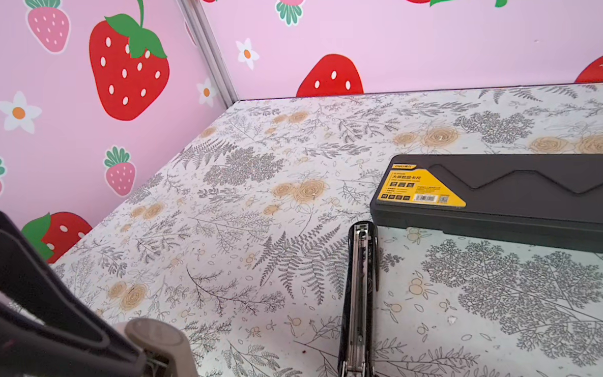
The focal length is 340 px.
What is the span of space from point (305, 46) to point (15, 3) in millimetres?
495

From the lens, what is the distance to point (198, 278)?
39.8 cm

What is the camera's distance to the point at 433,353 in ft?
0.869

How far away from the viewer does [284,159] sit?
1.810ft

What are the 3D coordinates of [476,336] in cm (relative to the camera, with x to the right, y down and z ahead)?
(12.7, 10.4, 26.7)

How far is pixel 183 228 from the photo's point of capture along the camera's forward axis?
491 mm

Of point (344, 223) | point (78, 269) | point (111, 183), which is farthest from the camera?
point (111, 183)

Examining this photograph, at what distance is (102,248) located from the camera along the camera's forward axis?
0.520 meters

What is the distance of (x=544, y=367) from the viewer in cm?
24.2

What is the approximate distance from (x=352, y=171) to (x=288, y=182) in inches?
3.59

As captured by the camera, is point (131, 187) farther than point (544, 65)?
Yes

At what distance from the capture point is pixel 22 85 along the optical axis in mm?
526

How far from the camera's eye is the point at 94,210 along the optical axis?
0.638m

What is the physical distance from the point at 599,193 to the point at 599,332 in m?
0.107

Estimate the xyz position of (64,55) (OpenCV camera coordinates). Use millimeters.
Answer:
(-425, -222, 574)

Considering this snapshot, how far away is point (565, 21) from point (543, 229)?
0.296 meters

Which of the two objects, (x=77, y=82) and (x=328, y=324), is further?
(x=77, y=82)

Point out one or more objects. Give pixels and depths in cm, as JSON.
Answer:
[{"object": "stapler", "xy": [359, 304], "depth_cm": 27.9}]
